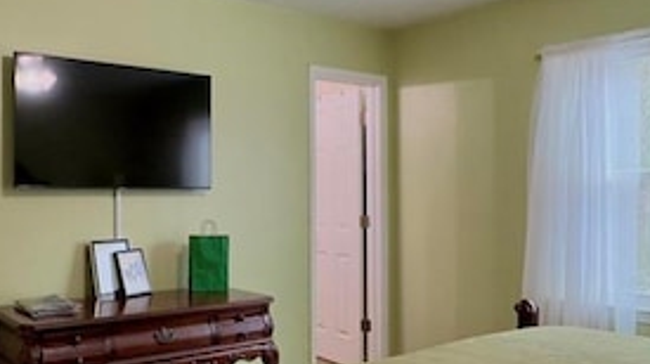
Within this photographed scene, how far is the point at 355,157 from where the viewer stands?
16.2ft

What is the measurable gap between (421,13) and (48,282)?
2.78 metres

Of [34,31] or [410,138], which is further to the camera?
[410,138]

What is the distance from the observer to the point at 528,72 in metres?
4.20

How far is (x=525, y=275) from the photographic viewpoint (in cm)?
400

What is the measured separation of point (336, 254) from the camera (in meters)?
5.14

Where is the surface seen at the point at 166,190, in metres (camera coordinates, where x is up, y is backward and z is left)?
(-0.04, -3.51, 0.85)

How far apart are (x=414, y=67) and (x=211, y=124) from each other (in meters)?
1.58

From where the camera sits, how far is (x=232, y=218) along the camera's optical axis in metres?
3.86

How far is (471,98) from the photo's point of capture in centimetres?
444

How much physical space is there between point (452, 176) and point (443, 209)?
22 centimetres

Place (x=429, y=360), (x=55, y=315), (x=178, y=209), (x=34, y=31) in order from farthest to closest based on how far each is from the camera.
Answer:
1. (x=178, y=209)
2. (x=34, y=31)
3. (x=55, y=315)
4. (x=429, y=360)

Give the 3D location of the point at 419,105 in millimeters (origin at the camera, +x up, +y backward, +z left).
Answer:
(470, -4702, -561)

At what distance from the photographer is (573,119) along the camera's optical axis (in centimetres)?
389

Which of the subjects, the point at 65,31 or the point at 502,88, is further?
the point at 502,88

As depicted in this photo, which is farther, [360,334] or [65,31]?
[360,334]

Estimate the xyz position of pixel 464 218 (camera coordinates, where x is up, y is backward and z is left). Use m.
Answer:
(-0.25, -4.43, -0.81)

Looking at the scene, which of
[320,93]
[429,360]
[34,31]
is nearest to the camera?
[429,360]

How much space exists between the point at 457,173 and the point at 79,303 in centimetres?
253

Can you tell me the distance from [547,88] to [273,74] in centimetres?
146

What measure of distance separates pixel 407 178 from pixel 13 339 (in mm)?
2898

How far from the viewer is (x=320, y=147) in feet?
17.6

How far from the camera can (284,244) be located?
162 inches
